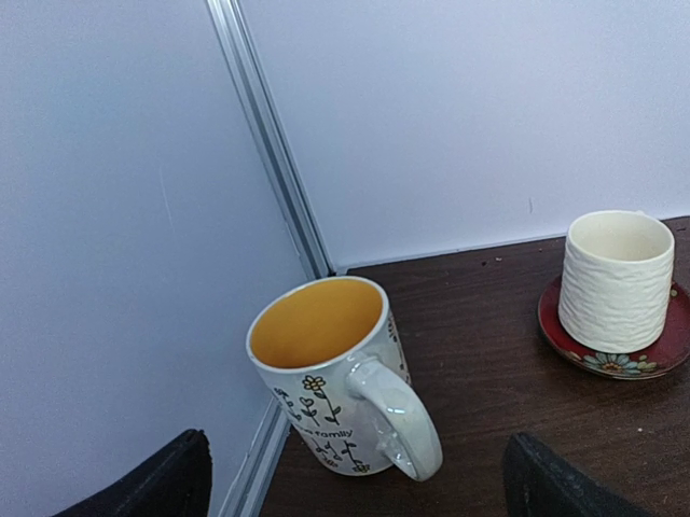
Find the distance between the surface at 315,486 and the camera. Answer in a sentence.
It's about 9.2 in away.
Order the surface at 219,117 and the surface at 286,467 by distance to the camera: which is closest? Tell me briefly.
Should be the surface at 286,467.
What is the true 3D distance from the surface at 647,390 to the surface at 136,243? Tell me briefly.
About 16.0 in apart.
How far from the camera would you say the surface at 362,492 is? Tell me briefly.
Close to 8.7 in.
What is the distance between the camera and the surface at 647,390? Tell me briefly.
About 8.1 in.
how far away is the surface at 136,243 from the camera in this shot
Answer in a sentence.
It's 9.4 in away.
